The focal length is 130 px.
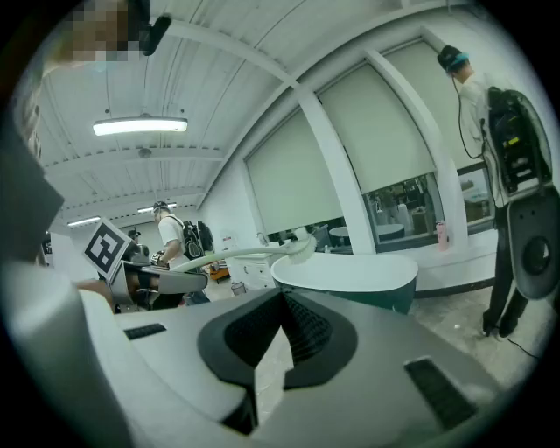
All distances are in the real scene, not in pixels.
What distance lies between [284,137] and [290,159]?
370mm

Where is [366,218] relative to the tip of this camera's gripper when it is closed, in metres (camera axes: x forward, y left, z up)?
(1.061, -0.843, 0.092)

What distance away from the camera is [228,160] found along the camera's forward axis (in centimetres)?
268.2

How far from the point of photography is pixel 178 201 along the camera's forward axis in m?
3.85

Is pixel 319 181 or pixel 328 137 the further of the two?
pixel 319 181

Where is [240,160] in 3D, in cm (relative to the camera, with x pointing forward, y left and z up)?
(244.2, 81.2, 123.5)

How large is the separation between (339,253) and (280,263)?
2.636ft

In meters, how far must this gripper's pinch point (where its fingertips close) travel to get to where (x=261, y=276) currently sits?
1.72

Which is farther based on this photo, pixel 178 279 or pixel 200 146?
pixel 200 146

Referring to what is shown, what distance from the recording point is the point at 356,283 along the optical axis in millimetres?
1128

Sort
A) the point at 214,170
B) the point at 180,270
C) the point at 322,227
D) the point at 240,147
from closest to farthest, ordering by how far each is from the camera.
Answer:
the point at 180,270 < the point at 322,227 < the point at 240,147 < the point at 214,170

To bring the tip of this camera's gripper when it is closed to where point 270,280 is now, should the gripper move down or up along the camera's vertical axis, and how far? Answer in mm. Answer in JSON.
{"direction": "down", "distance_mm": 661}

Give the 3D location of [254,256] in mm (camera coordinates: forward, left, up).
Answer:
(1637, 339, -440)

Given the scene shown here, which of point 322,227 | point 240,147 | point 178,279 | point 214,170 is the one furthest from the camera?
point 214,170

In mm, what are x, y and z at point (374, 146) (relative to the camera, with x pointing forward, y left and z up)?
(1039, -917, 747)

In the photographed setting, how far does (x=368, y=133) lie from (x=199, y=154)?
2.65 metres

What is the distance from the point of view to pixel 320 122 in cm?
122.0

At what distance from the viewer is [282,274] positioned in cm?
127.6

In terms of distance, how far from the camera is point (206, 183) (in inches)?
143.59

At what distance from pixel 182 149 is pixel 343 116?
2542 millimetres

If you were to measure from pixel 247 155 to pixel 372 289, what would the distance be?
8.966 feet

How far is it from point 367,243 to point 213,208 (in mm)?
3966

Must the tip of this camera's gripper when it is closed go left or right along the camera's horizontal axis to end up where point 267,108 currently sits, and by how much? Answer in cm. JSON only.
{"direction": "left", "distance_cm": 18.2}

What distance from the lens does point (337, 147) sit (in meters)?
1.18

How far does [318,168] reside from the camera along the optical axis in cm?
151.3

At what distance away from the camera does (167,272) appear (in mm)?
157

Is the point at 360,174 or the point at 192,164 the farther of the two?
the point at 192,164
